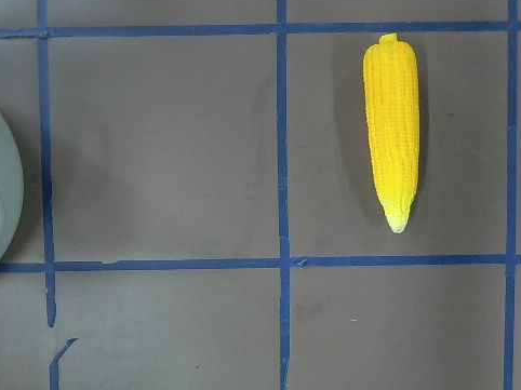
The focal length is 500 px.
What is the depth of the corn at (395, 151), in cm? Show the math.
Physical size ≈ 19.1 cm
Edges: (387, 35), (401, 231)
Apparent size = √((401 − 387)² + (231 − 35)²) = 196 px
Depth = focal length × physical size ÷ apparent size = 500 × 19.1 ÷ 196 = 48.7 cm
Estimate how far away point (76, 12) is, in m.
0.505
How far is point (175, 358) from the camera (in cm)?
53.1
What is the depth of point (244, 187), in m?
0.520
